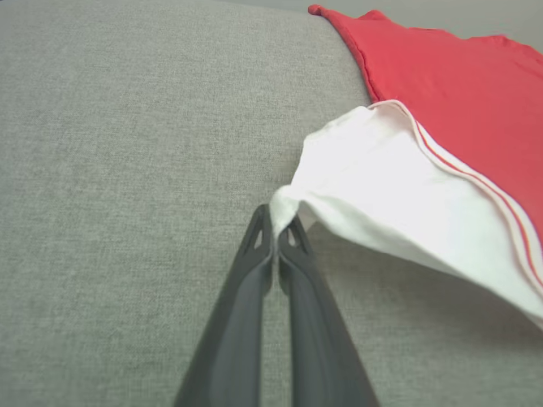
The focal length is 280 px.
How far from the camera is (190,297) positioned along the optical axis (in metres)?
0.127

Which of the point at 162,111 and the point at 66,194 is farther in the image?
the point at 162,111

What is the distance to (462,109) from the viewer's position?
232 millimetres

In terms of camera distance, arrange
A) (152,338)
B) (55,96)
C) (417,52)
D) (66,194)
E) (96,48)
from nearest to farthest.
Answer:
1. (152,338)
2. (66,194)
3. (55,96)
4. (96,48)
5. (417,52)

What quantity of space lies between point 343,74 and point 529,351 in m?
0.221

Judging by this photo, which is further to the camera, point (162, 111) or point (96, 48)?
point (96, 48)

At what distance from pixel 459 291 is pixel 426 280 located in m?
0.020

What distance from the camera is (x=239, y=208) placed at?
0.151 metres

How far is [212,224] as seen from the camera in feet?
0.475

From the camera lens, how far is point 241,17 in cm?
27.2

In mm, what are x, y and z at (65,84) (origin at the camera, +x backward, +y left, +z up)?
(-183, 146, 84)

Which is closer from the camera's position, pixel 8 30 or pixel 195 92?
pixel 195 92

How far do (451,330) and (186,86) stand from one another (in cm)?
22.2

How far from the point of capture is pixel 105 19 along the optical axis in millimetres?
237

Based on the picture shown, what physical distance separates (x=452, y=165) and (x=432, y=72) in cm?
13.0

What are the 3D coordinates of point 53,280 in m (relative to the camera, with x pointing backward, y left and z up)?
(-0.120, 0.099, -0.035)

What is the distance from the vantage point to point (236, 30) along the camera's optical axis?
25.2 cm

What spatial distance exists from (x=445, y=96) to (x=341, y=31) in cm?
12.6

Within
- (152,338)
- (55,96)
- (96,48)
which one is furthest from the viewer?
(96,48)

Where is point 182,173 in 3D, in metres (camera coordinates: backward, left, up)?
(-0.157, 0.052, 0.018)

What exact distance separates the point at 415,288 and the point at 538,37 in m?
0.721

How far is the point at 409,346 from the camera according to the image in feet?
0.438

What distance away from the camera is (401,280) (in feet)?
0.484
